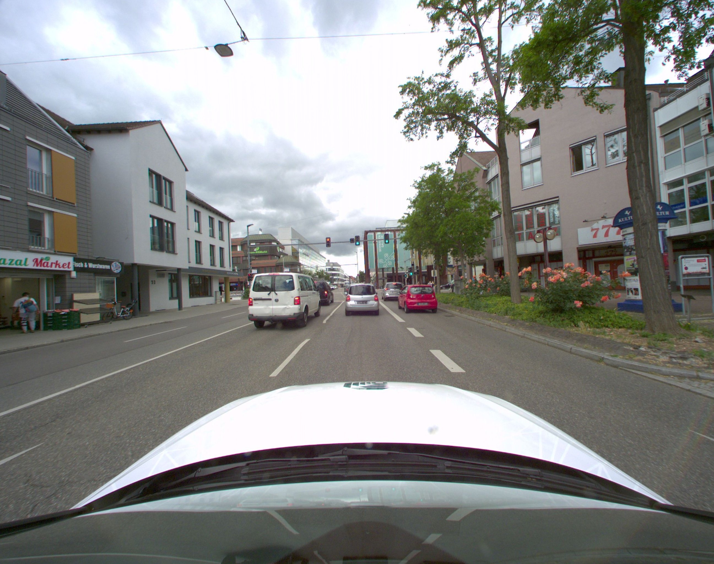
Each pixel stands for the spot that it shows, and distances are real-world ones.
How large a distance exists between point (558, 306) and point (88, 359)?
1242 cm

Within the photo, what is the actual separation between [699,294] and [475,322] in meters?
13.9

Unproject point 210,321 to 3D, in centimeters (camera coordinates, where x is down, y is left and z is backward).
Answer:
(203, 758, -1335)

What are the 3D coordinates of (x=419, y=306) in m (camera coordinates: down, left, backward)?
(1.26, -2.83, -13.19)

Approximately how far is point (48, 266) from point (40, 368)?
933 cm

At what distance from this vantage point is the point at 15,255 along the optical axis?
10653mm

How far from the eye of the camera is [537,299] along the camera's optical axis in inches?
323

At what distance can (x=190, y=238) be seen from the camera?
26323mm

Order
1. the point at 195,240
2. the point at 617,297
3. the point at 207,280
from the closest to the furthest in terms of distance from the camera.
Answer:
1. the point at 617,297
2. the point at 195,240
3. the point at 207,280

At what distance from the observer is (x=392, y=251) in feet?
191

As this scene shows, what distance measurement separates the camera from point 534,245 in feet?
70.6

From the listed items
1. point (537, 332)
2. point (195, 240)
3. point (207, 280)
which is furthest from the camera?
point (207, 280)

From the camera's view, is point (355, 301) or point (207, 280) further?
point (207, 280)

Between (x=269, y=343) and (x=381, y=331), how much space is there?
340cm

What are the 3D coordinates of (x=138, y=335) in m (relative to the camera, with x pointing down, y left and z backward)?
(2.04, 8.41, -10.07)

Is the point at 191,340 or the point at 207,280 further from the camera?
the point at 207,280

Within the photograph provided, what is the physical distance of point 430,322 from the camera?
10.1m

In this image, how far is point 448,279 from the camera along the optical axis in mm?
61485

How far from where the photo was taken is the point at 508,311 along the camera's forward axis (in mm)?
9376

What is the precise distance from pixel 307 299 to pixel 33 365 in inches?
271

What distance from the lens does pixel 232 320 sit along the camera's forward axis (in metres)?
12.7

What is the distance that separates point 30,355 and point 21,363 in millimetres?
1610

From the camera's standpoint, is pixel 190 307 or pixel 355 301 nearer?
pixel 355 301
